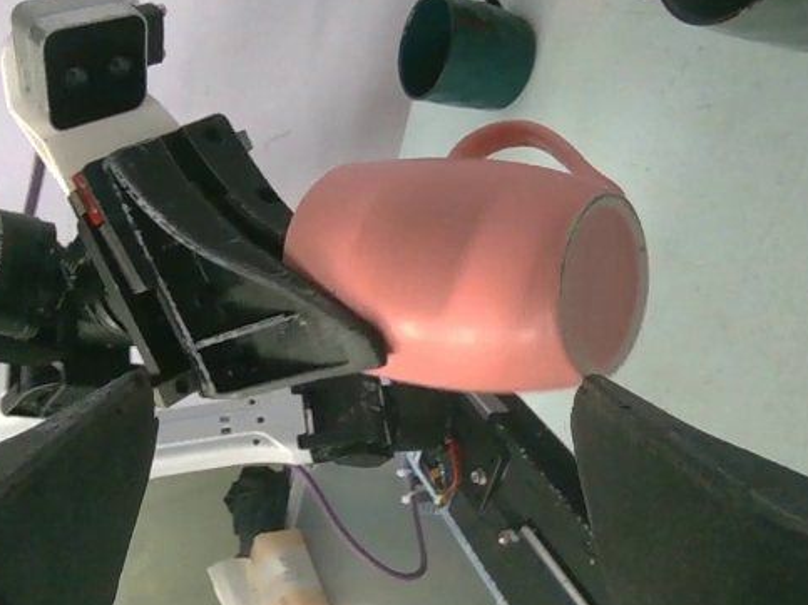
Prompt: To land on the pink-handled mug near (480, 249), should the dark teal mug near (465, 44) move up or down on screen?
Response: Down.

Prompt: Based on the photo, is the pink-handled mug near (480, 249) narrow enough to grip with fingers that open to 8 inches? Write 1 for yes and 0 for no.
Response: 1

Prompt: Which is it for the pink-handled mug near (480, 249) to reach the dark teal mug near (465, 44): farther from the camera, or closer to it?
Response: Farther.

